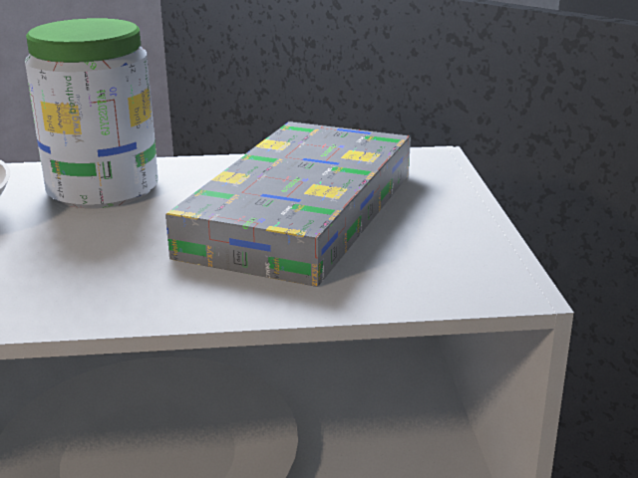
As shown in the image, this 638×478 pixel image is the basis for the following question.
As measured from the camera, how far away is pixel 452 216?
25.38 inches

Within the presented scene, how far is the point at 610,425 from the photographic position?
989 millimetres

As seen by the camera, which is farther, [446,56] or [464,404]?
[446,56]

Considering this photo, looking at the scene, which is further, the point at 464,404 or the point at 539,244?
the point at 539,244

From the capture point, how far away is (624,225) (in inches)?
35.24

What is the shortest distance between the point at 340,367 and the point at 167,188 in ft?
0.801

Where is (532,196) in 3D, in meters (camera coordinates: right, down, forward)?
(0.234, -0.046, 0.957)

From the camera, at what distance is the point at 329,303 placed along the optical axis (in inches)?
20.92

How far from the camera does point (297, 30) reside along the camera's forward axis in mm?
1109

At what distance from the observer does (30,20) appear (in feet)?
12.119

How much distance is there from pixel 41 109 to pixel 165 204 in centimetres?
11.4

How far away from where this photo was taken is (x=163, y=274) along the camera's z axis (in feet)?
1.859

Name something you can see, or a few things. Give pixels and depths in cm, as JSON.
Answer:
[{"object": "jar", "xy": [92, 112], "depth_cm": 62.5}]

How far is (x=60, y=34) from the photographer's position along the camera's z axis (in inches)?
24.70

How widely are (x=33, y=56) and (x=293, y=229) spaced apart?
24.0 cm

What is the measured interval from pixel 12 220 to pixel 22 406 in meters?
0.205

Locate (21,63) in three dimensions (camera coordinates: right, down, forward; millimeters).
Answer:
(-1270, -751, 3734)

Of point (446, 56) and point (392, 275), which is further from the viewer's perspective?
point (446, 56)
